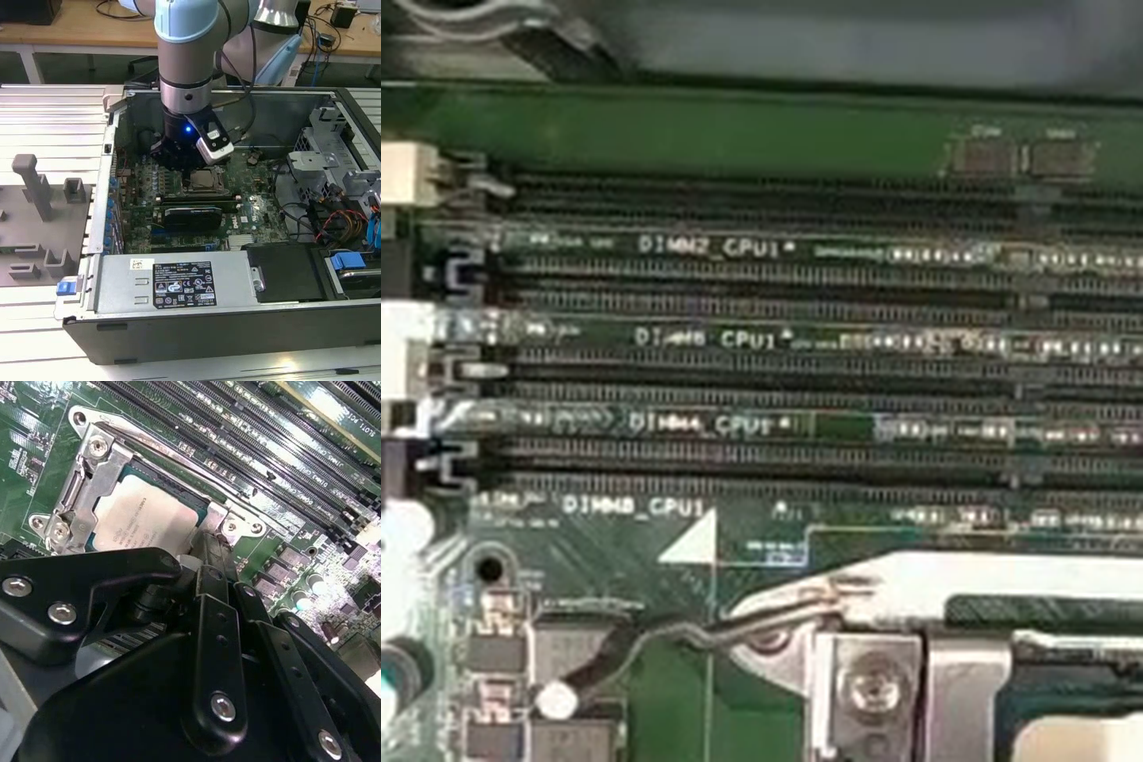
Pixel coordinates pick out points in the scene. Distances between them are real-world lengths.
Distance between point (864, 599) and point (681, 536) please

23 mm

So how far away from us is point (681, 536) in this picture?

167 mm

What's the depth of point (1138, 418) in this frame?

165 mm

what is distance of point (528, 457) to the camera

165 mm

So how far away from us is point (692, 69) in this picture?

165 mm

